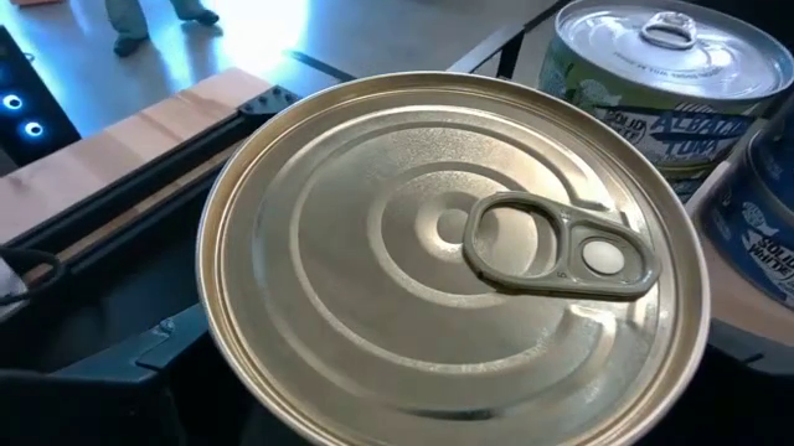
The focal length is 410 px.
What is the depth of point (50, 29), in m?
2.268
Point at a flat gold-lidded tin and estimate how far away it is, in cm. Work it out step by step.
Location: (453, 259)
Endpoints: (197, 258), (702, 258)
Span in pixels = 702 - 197 = 505 px
True span ~ 9.3 cm
Distance from the camera = focal length * true span / span in pixels = 410 * 9.3 / 505 = 7.6 cm
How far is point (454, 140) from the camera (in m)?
0.095
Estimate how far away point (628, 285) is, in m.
0.073
